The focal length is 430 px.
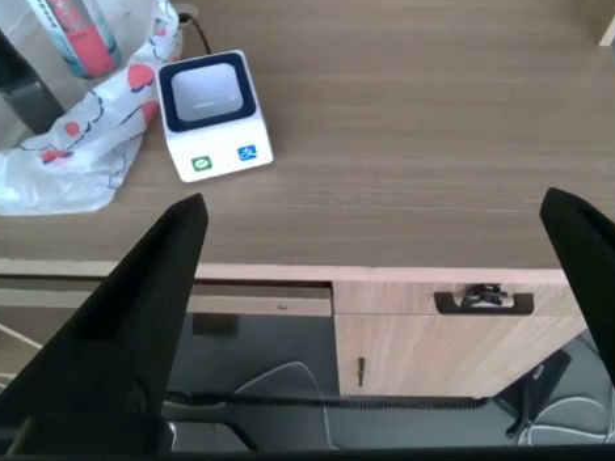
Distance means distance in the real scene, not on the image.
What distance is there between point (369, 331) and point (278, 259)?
258 mm

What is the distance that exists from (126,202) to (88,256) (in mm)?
64

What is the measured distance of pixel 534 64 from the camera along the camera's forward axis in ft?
1.787

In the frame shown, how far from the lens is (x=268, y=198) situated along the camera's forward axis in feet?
1.412

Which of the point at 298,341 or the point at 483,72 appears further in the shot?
the point at 298,341

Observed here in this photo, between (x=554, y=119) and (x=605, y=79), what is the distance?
116mm

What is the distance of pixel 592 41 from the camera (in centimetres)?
56.1

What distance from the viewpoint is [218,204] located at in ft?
1.405

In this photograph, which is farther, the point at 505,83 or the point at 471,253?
the point at 505,83

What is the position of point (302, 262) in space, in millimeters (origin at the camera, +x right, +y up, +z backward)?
(-4, -29, -394)

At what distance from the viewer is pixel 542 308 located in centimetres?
49.6

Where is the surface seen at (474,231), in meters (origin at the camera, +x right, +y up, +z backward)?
(0.163, 0.000, -0.407)

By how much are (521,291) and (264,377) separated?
0.702 m

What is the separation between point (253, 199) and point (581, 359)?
3.497ft

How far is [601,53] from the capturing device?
54.7 centimetres

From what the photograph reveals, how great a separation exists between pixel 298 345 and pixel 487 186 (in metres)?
0.737

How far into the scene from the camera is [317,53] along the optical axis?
556 millimetres

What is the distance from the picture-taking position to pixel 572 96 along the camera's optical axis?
51.1 cm

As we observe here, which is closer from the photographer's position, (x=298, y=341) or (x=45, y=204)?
(x=45, y=204)

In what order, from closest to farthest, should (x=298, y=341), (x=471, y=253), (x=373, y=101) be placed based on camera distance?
(x=471, y=253) → (x=373, y=101) → (x=298, y=341)

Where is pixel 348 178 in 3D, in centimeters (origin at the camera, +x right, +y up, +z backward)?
(4.3, 5.4, -44.2)

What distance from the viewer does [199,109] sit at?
1.368 ft

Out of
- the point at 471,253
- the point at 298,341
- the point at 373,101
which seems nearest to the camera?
the point at 471,253
